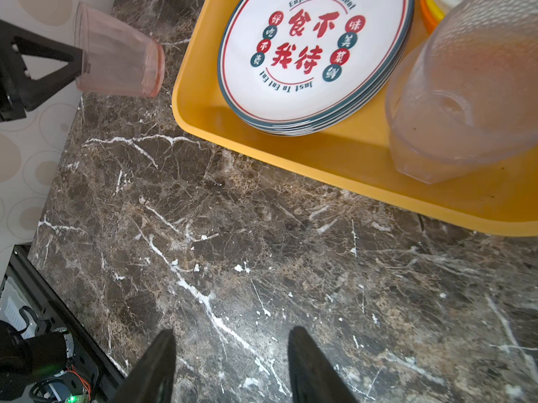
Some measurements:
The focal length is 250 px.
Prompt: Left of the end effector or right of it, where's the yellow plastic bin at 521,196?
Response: Right.

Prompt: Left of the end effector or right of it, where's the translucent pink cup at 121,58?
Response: Left.

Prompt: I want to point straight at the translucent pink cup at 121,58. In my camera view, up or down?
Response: Up.

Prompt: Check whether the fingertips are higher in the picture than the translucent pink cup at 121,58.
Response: No.

